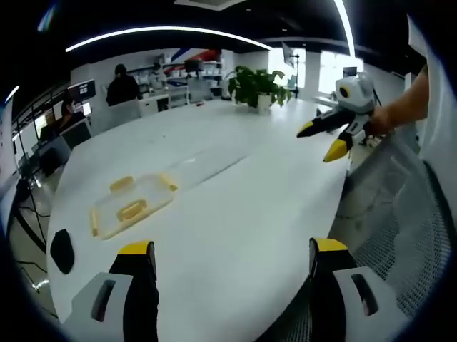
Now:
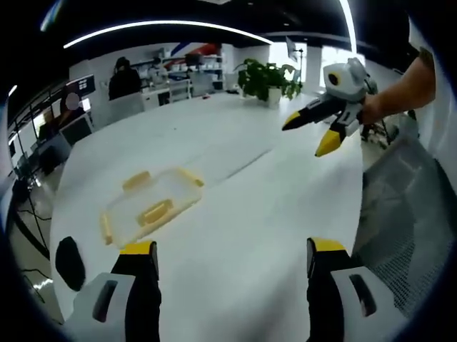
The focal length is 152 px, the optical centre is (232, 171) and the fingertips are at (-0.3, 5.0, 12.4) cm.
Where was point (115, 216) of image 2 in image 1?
[102, 213]
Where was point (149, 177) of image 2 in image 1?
[132, 181]
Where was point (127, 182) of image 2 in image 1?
[113, 184]
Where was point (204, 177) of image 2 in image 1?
[180, 182]
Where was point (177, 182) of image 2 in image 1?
[155, 186]
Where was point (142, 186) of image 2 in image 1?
[127, 188]
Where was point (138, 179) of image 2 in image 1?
[123, 182]
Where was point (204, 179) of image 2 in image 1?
[178, 184]
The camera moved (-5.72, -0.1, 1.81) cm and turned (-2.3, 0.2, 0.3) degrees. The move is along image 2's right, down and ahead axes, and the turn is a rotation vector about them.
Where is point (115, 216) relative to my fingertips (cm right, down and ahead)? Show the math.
Match in image 1: (102, 213)
Lens distortion: too large to triangulate
Depth by eye ≈ 19.7 cm
Right of the camera ≈ -20.3 cm
Down from the camera ≈ 7.9 cm
From the fingertips = (right, down, depth) − fingertips = (-20.3, 7.9, 19.7) − (-0.3, 5.0, 12.4) = (-20.0, 2.9, 7.3) cm
If I closed now, would that point be between the fingertips? no
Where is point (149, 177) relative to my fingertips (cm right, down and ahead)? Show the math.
Match in image 1: (132, 181)
Lens distortion: too large to triangulate
Depth by eye ≈ 25.5 cm
Right of the camera ≈ -15.5 cm
Down from the camera ≈ 1.2 cm
From the fingertips = (right, down, depth) − fingertips = (-15.5, 1.2, 25.5) − (-0.3, 5.0, 12.4) = (-15.2, -3.8, 13.1) cm
If I closed now, would that point be between the fingertips? no
